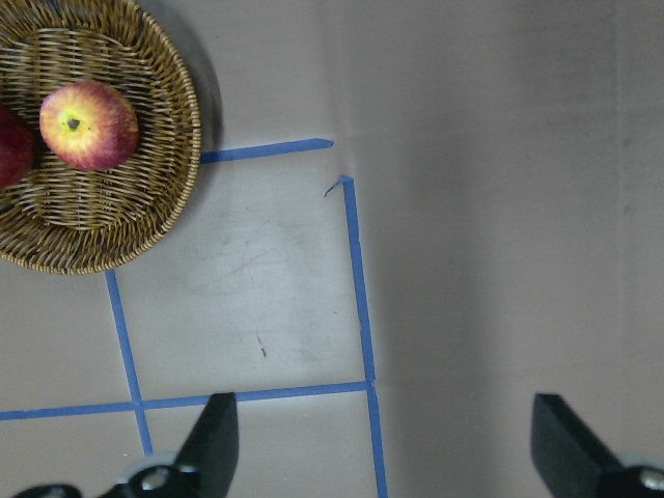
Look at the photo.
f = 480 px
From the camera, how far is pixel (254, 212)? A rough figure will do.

approximately 0.41 m

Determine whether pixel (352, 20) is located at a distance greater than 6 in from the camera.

yes

